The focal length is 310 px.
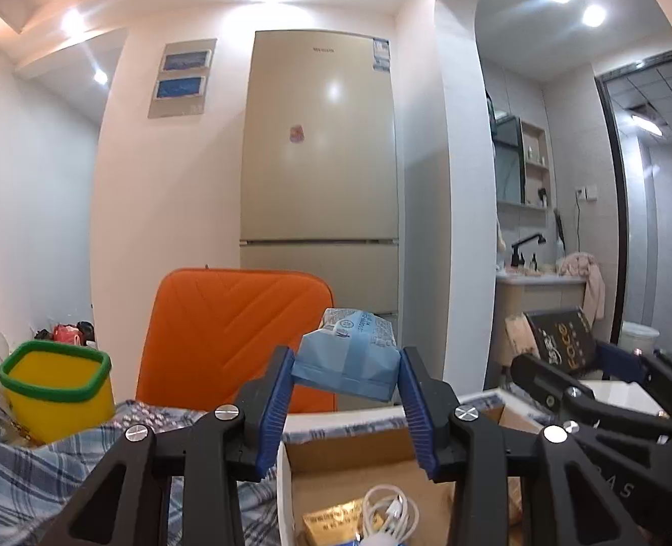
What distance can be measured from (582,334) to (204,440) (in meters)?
0.20

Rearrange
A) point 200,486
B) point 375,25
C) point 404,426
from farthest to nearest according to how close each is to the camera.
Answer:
point 375,25 → point 404,426 → point 200,486

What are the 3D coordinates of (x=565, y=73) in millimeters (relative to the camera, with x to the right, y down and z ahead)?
(1661, -1458, 1428)

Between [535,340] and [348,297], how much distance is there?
2.849 feet

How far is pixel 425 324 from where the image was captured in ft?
4.47

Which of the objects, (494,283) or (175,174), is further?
(175,174)

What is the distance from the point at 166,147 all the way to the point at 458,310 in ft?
5.12

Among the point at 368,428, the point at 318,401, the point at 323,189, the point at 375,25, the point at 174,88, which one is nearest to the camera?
the point at 368,428

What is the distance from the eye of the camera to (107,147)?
1.23m

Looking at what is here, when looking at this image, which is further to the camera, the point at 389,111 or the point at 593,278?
the point at 593,278

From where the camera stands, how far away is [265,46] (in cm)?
87.9

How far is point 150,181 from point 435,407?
162.6 cm

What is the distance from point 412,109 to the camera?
1405 millimetres

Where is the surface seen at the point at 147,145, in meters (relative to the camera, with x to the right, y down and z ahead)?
(-0.965, -0.649, 1.278)

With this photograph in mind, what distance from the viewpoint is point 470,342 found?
1197mm

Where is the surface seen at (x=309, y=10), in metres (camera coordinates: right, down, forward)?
(-0.169, -1.570, 1.354)

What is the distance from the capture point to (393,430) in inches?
10.16

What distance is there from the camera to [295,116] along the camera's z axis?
927 millimetres

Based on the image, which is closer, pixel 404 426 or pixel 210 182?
pixel 404 426

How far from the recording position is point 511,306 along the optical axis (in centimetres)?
125.4

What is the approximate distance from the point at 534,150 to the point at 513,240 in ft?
2.19

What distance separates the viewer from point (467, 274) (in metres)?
1.17

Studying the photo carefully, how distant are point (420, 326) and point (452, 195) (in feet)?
2.05
